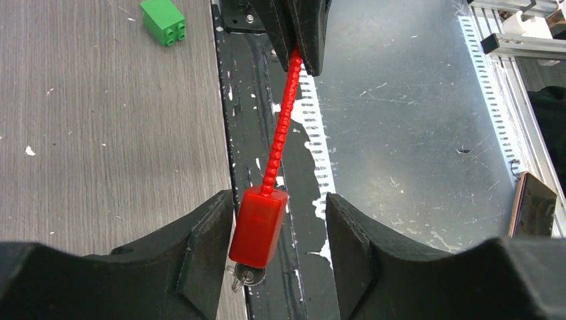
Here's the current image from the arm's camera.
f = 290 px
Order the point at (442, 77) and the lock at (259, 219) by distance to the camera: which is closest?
the lock at (259, 219)
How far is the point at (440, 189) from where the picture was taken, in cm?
42.7 centimetres
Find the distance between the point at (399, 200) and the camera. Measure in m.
0.399 metres
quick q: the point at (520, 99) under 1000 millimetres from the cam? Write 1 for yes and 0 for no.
1
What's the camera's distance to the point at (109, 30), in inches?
13.1 inches
